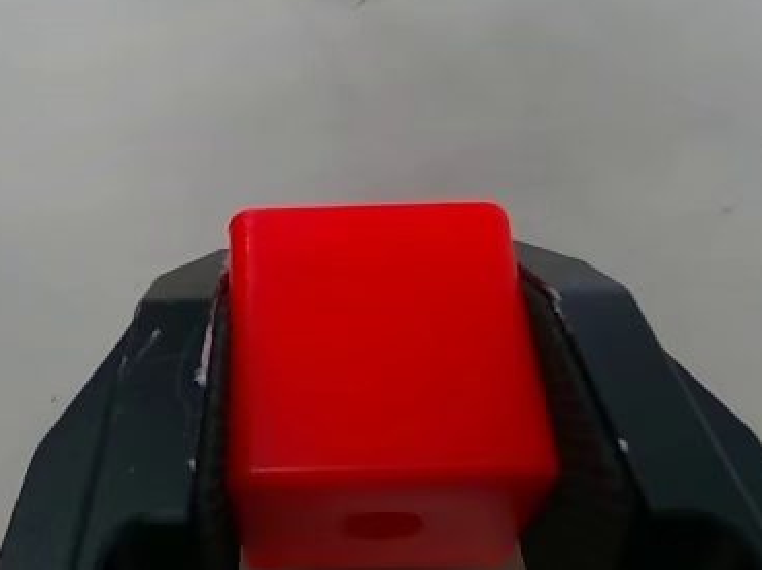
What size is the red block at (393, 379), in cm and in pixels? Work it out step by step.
Actual span ≈ 3.7 cm
Opposite edges: (393, 206), (393, 566)
Apparent span = 566 - 206 = 360 px
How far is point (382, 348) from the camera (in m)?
0.075
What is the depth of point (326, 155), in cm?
12.3
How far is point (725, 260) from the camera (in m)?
0.105
